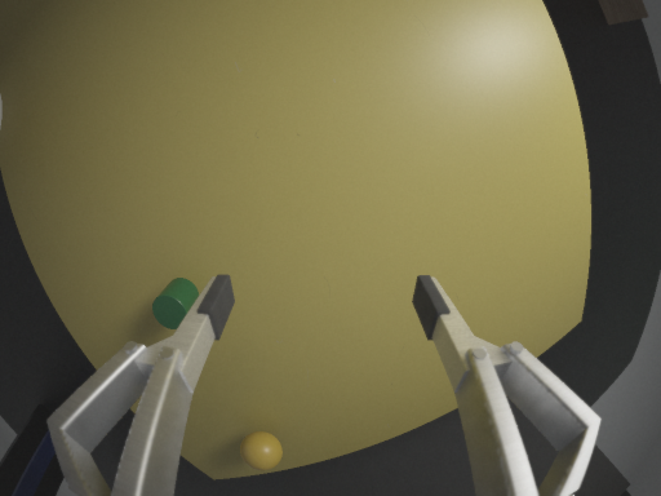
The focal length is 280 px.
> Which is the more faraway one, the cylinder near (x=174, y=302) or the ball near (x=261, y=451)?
ball
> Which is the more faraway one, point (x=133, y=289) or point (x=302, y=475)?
point (x=302, y=475)
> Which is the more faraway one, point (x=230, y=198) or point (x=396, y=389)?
point (x=396, y=389)
